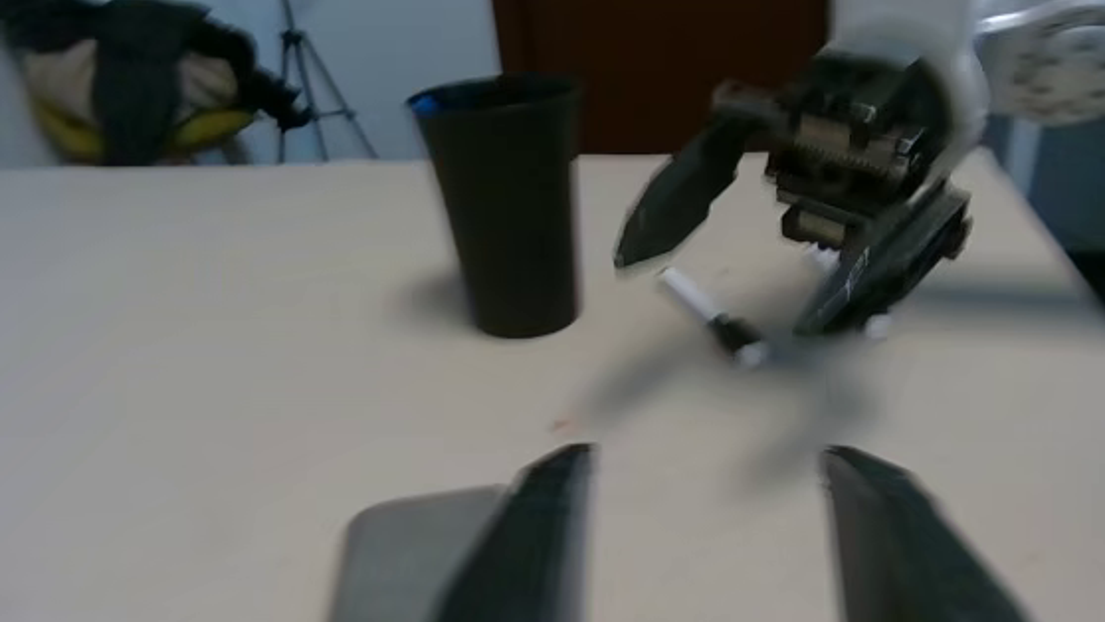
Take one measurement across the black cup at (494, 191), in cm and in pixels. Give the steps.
Physical size ≈ 12.9 cm
Opposite edges: (494, 80), (494, 333)
Apparent size = 333 - 80 = 253 px
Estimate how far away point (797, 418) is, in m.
0.320
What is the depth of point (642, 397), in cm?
34.2
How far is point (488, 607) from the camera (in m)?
0.081
